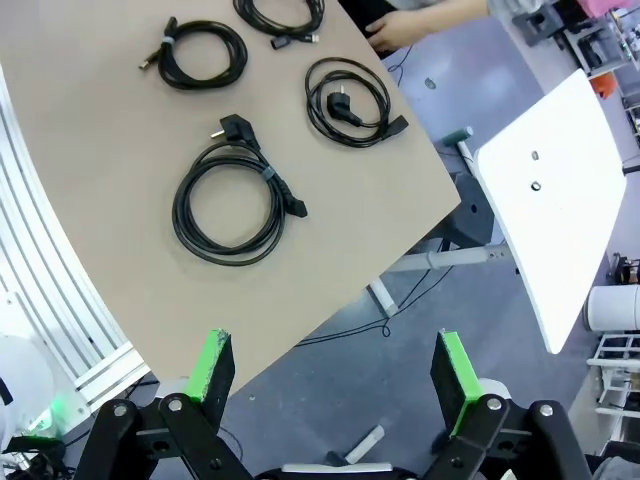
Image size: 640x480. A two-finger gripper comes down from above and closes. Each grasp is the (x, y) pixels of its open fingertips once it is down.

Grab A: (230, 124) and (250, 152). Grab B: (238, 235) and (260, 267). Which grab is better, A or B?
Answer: B

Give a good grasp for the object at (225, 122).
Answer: [[182, 165], [205, 184]]

